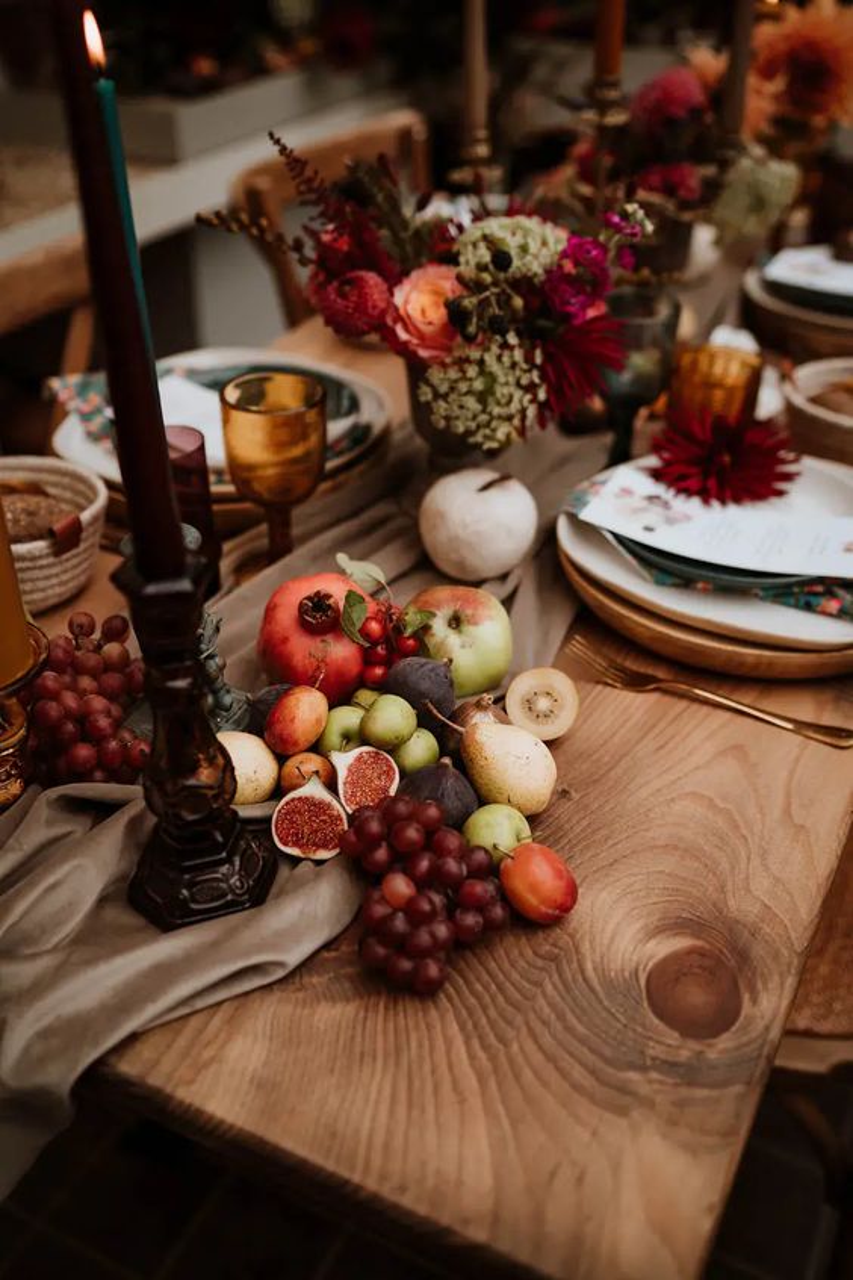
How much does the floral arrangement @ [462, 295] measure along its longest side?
Roughly 1.1ft

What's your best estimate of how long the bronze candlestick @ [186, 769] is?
Roughly 0.6ft

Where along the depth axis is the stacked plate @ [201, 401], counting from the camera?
Roughly 5.0ft

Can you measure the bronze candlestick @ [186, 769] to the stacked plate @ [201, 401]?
Roughly 2.1ft

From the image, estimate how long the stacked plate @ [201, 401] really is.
Roughly 1.0ft

